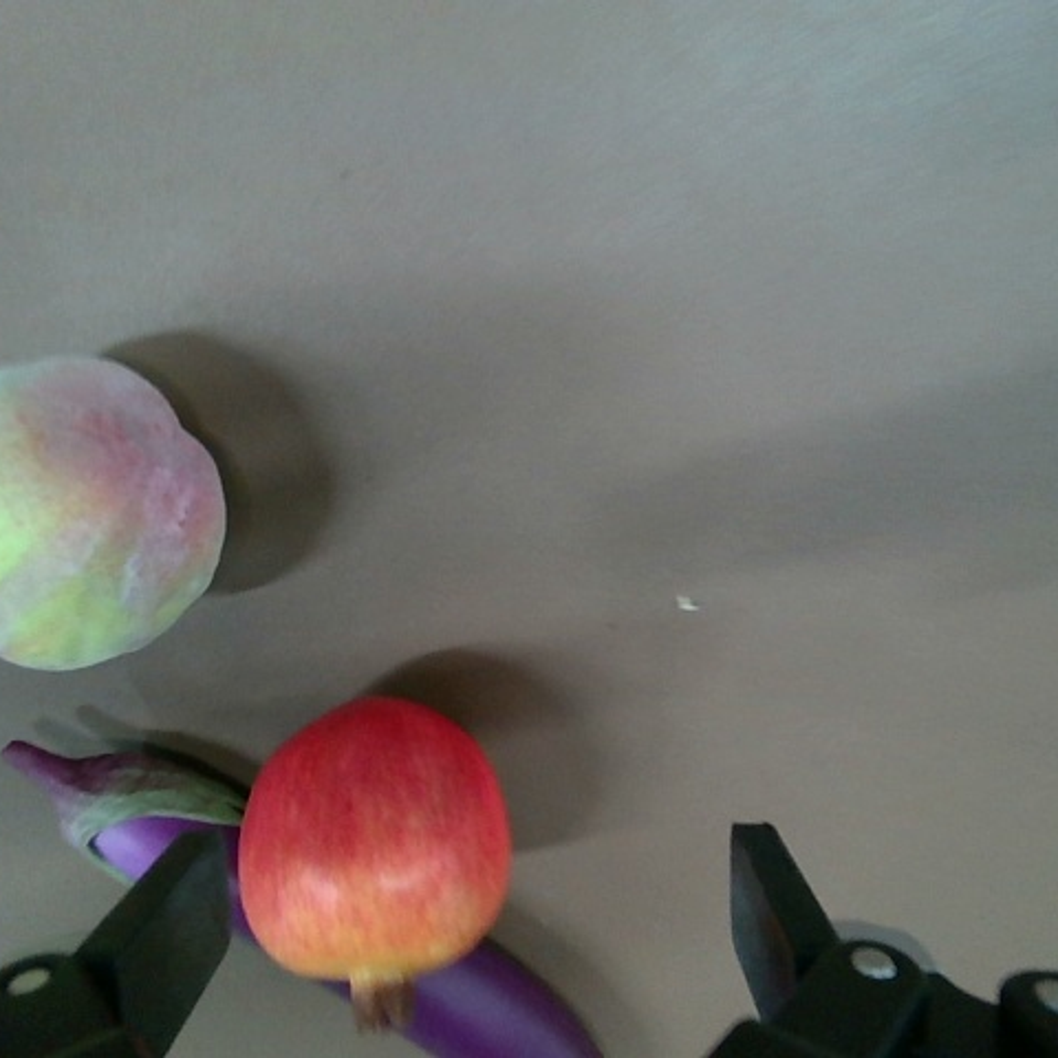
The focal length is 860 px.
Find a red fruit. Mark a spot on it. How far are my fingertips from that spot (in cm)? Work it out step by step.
Where the fingertips would meet: at (480, 843), depth ≈ 16.4 cm
Red fruit: at (378, 836), depth ≈ 22.3 cm
Forward = object depth − fingertip depth = 22.3 − 16.4 = 5.9 cm
Right of the fingertips ≈ -3.1 cm
Down from the fingertips ≈ 2.0 cm
Straight-line distance = √(forward² + right² + down²) = √(5.9² + (-3.1)² + 2.0²) = 7.0 cm
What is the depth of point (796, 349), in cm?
22.5
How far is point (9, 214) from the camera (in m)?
0.226
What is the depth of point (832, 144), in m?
0.207
